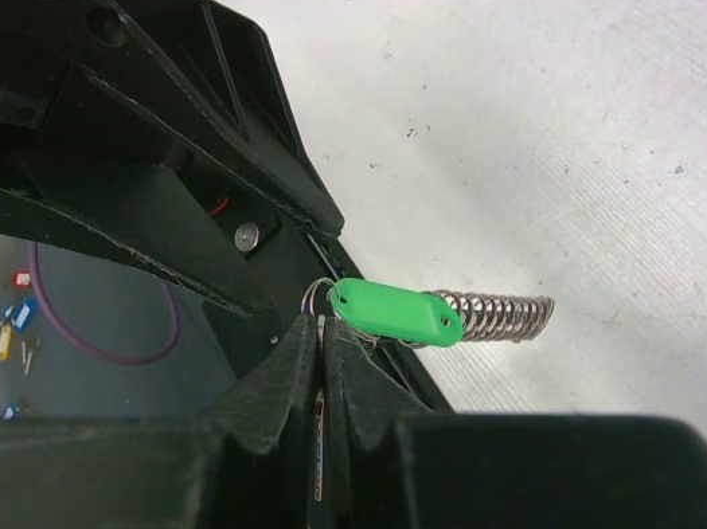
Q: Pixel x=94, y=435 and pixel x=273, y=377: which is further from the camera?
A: pixel x=273, y=377
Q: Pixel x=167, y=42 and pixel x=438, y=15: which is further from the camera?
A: pixel x=438, y=15
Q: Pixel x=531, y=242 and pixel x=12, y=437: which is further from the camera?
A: pixel x=531, y=242
